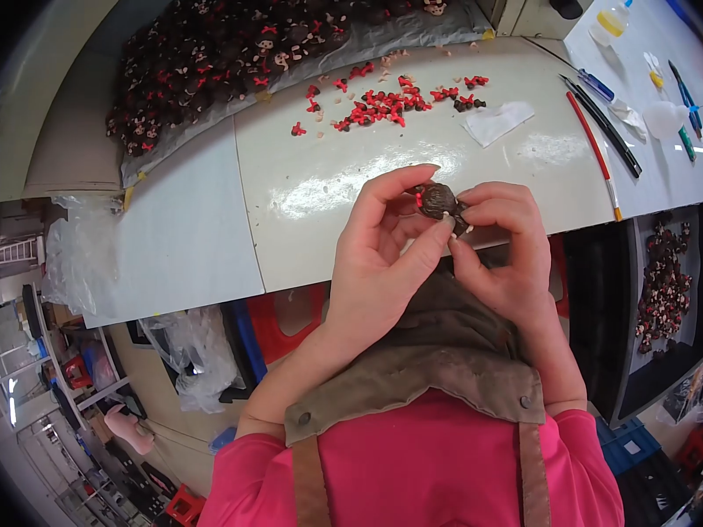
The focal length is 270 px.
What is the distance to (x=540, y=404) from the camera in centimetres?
17.2

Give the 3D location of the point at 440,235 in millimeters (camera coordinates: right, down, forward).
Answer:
(59, -19, 171)

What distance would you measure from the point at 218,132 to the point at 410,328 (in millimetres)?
340

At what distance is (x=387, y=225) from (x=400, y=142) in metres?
0.083

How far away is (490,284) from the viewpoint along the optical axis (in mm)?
181

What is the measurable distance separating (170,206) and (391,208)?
0.287 metres

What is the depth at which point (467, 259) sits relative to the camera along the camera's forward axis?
18.0 cm

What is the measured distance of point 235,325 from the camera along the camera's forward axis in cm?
56.4

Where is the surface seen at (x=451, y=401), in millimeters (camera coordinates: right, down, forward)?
(73, 101, 170)

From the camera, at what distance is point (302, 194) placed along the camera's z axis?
0.835ft

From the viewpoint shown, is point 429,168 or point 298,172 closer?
point 429,168

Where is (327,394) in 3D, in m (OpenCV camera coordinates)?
(-0.022, 0.113, 0.214)

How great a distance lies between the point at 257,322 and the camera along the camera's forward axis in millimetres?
654

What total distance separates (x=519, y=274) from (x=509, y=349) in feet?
0.822

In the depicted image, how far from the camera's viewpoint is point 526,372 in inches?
8.34

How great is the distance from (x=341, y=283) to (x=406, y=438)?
0.126 m

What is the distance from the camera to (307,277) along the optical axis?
0.267 meters

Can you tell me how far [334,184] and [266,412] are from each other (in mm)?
252

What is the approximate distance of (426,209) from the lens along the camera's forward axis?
0.169m
